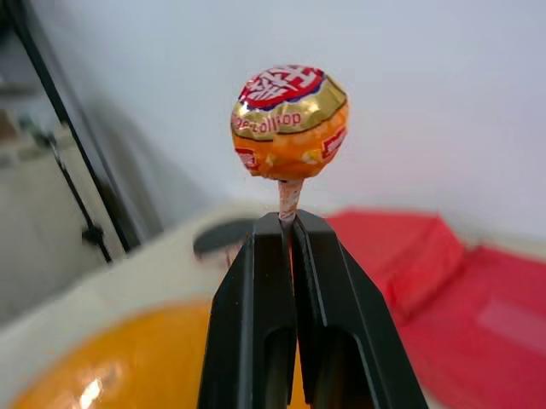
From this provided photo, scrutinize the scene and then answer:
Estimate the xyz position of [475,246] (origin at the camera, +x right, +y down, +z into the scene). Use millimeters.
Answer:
(293, 61, 470)

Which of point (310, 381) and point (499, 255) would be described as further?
point (499, 255)

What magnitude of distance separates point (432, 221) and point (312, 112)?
1.446 feet

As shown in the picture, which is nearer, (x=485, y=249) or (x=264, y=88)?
(x=264, y=88)

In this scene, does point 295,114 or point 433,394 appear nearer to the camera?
point 295,114

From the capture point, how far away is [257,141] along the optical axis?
81 mm

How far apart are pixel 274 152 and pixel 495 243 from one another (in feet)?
1.667

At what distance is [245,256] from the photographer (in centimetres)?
7.6

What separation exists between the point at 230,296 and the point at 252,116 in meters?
0.042

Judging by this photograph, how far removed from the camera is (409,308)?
0.392 m

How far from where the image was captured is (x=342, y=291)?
65 millimetres

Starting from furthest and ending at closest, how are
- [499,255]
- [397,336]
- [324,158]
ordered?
[499,255], [324,158], [397,336]

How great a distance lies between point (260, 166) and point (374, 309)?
0.137 ft

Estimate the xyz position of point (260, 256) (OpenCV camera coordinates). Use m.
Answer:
(-0.002, 0.011, 0.074)

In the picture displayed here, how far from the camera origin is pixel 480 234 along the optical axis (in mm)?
494

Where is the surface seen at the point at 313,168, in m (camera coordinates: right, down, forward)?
(0.011, -0.009, 0.082)

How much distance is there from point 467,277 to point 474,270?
0.018 meters

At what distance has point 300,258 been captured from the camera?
7.8cm

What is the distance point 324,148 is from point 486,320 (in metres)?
0.374

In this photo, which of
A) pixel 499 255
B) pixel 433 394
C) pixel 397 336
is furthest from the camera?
pixel 499 255

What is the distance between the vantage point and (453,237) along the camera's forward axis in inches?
17.27

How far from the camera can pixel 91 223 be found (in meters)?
1.040

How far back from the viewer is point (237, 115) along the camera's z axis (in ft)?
0.274
